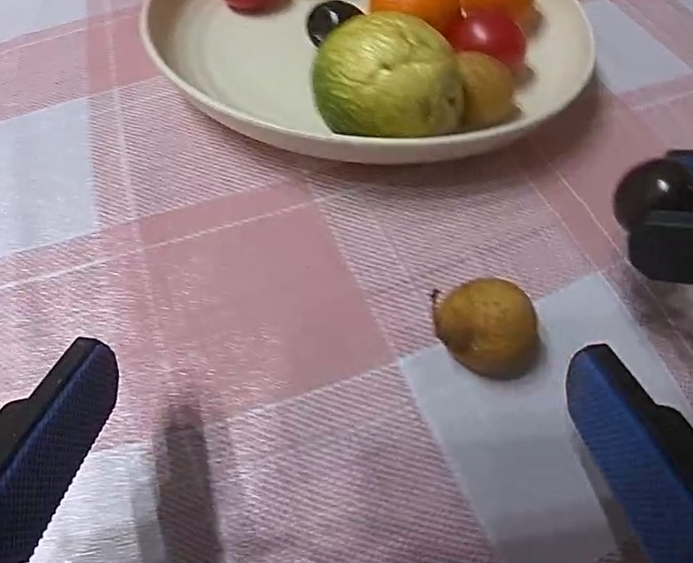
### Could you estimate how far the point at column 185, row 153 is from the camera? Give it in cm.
around 18.6 cm

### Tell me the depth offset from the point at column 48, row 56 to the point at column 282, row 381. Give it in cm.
around -7.4 cm

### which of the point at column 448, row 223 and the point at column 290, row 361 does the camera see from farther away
the point at column 448, row 223

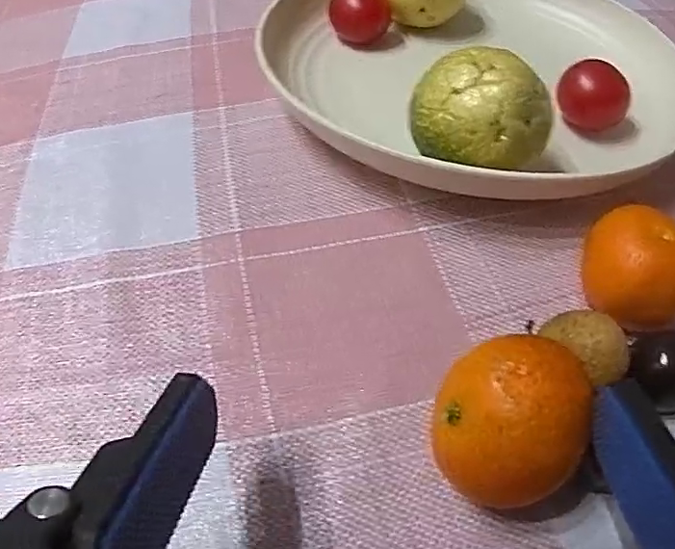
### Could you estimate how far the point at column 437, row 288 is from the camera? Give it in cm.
around 18.0 cm

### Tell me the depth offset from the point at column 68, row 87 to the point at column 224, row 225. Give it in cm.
around -6.1 cm

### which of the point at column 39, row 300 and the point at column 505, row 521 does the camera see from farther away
the point at column 39, row 300

